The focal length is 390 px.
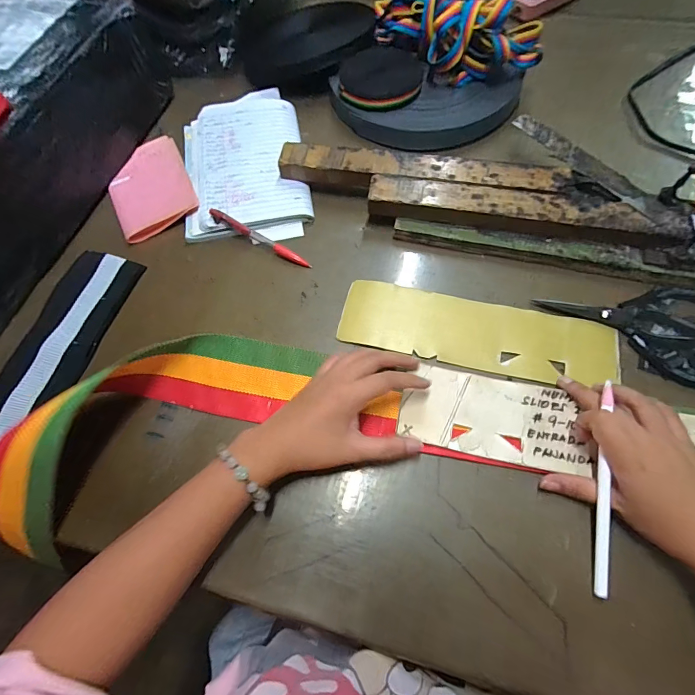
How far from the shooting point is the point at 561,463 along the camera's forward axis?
0.338m

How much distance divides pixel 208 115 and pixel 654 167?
1.827 ft

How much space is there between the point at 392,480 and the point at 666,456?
0.209 meters

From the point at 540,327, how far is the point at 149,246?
0.447 m

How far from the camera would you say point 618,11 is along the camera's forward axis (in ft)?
3.316

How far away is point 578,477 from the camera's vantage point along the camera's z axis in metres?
0.322

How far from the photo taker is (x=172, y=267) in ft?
1.465

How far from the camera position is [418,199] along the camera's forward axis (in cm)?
42.0

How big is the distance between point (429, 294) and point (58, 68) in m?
0.454

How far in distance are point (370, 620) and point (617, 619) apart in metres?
0.190

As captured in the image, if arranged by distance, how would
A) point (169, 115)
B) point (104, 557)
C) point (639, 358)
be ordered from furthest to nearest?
point (169, 115)
point (639, 358)
point (104, 557)

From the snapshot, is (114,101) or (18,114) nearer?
(18,114)

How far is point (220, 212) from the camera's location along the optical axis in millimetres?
448

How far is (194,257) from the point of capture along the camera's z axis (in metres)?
0.451

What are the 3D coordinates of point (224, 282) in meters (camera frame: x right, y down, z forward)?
(-0.137, -0.072, 0.434)

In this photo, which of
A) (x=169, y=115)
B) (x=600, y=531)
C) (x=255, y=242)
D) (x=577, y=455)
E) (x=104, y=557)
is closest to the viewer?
(x=104, y=557)

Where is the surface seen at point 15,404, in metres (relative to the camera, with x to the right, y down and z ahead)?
(-0.328, 0.056, 0.383)

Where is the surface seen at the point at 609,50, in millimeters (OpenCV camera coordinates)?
(415, -470, 615)

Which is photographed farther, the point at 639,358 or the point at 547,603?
the point at 639,358

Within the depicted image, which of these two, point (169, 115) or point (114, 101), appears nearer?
point (114, 101)

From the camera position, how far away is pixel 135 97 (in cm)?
49.6

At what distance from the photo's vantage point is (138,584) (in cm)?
26.6

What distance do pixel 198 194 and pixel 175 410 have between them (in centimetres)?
26.5
